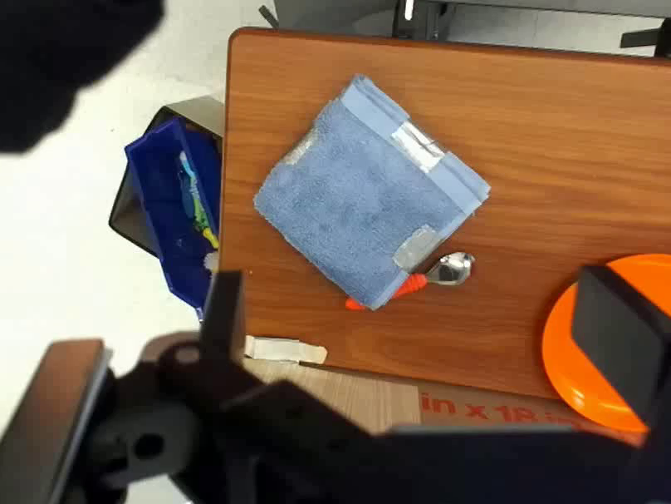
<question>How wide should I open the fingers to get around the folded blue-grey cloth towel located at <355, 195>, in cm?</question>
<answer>16.2 centimetres</answer>
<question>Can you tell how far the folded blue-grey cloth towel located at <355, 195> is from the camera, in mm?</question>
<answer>567 millimetres</answer>
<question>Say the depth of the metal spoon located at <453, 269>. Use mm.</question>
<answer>596 millimetres</answer>
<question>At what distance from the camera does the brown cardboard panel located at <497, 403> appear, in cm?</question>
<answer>61.3 centimetres</answer>
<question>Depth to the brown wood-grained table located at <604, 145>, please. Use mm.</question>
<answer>554 millimetres</answer>
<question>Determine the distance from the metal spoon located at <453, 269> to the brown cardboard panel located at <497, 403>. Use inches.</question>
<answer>5.8 inches</answer>
